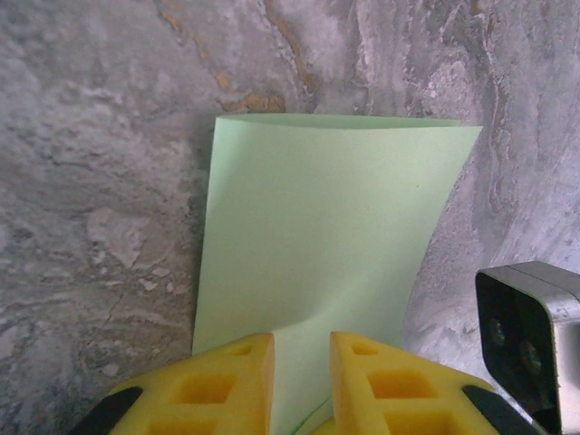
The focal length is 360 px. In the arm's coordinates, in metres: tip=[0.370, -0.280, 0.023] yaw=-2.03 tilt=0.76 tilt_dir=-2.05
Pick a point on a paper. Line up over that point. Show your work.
Paper: pixel (324, 203)
Going straight down, the gripper lands at: (285, 340)
Error right in the picture: about 0.013 m
Error up in the picture: about 0.038 m
Picture right, in the arm's axes = (cos(yaw), sin(yaw)) = (cos(-2.03), sin(-2.03)) = (-0.443, -0.896)
Picture up, in the arm's axes = (-sin(yaw), cos(yaw)) = (0.896, -0.443)
Move = error right * picture right + error up * picture up = 0.013 * (-0.443, -0.896) + 0.038 * (0.896, -0.443) = (0.028, -0.028) m
Target = tip + move = (0.370, -0.280) + (0.028, -0.028) = (0.398, -0.308) m
Distance to move = sqrt(0.028^2 + (-0.028)^2) = 0.040 m
Lined up before the move (within 0.02 m)? 0.040 >= 0.02, so no
